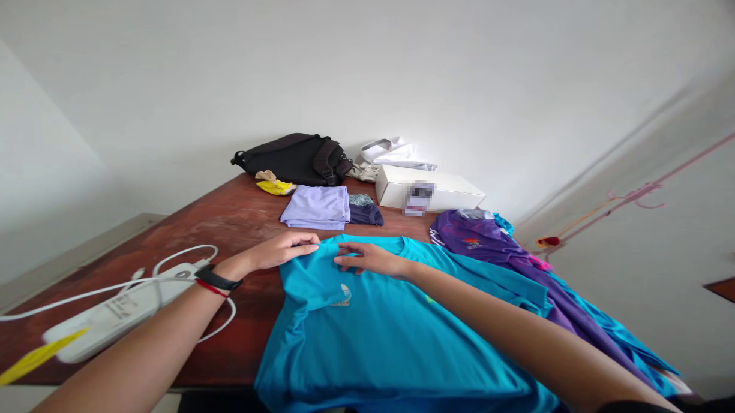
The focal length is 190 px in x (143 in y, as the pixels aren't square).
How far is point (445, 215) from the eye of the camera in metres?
0.63

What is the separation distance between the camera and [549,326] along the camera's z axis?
252 mm

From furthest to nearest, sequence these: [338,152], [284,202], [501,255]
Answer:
[338,152]
[284,202]
[501,255]

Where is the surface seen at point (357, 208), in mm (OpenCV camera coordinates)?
(-31, 10, 589)

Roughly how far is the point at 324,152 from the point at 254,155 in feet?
0.86

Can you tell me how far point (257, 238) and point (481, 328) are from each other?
47.1cm

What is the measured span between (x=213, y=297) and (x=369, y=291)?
246 mm

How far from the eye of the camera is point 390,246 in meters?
0.48

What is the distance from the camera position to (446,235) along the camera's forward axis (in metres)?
0.55

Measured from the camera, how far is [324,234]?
0.48 m

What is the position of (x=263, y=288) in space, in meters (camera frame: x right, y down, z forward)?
(-0.188, 0.195, 0.328)

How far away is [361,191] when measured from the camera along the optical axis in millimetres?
780

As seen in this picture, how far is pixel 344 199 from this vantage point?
2.017 ft

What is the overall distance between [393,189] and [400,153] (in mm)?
402

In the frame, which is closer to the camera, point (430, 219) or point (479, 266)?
point (479, 266)

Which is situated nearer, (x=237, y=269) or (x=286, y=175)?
(x=237, y=269)

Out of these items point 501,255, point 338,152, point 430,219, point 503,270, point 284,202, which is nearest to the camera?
point 503,270

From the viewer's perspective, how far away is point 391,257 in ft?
1.06

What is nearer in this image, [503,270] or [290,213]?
[503,270]

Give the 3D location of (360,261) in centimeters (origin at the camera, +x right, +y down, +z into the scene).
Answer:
(-1.3, 12.5, 32.3)

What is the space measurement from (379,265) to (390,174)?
445 mm

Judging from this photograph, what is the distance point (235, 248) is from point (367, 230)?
1.049 ft

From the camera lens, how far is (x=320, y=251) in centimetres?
35.1
